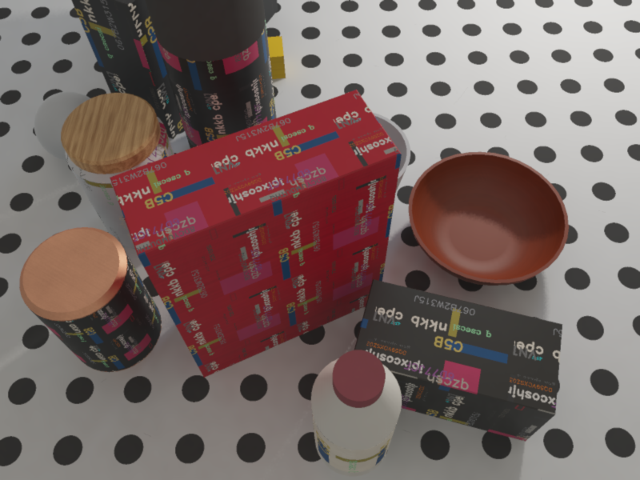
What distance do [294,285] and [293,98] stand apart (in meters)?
0.29

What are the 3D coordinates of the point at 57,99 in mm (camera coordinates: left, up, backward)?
(245, 131, -566)

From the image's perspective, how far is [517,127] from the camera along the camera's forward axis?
626 mm

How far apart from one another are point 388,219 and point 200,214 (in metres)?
0.14

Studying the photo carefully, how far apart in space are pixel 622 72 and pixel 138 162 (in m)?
0.53

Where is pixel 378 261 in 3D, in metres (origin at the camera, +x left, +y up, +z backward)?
(-0.045, -0.016, -0.461)

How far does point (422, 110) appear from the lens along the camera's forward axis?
640 mm

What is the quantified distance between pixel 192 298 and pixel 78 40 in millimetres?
465

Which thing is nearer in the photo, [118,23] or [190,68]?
[190,68]

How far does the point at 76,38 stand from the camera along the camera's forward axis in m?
0.71

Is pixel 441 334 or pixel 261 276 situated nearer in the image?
pixel 261 276

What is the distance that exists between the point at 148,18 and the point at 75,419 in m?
0.33

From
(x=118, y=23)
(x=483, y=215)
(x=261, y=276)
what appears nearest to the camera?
(x=261, y=276)

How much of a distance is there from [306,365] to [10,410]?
0.774ft

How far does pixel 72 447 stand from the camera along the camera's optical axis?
1.526ft

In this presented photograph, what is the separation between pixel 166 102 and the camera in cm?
58.8

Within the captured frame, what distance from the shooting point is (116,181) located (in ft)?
1.15

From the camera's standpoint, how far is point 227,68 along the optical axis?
471 millimetres

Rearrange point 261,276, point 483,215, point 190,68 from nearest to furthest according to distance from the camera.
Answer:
point 261,276 < point 190,68 < point 483,215

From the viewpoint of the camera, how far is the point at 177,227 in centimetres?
33.2

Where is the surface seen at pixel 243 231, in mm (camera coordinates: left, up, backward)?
(44, 5, -349)

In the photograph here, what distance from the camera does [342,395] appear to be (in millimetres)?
339
